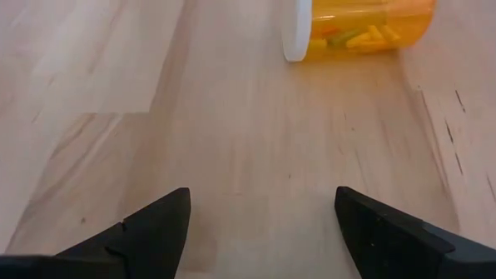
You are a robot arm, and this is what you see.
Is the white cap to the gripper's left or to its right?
right
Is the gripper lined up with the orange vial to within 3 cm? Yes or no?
no
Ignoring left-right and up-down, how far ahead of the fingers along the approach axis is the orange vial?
6.0 cm
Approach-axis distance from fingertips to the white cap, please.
6.3 cm
